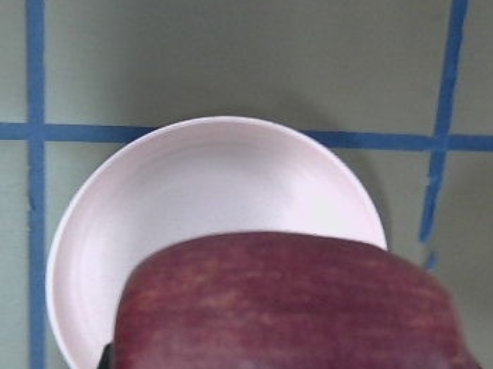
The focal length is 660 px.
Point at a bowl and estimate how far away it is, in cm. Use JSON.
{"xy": [205, 176], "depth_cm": 38.7}
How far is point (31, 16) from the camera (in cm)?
36.0
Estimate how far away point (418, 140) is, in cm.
39.9
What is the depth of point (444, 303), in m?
0.138
